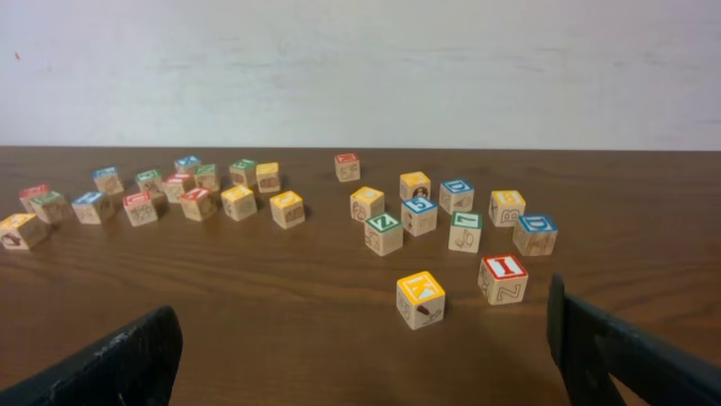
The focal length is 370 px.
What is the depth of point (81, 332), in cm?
31.5
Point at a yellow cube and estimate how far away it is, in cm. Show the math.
Location: (420, 298)
Edges: (412, 275), (429, 324)
Size in pixels = sqrt((429 - 412)^2 + (324 - 275)^2) = 52 px
True size ≈ 4.2 cm
Distance = focal length * true size / size in pixels = 370 * 4.2 / 52 = 29.9 cm
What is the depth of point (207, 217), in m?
0.462
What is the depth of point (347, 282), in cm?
35.3
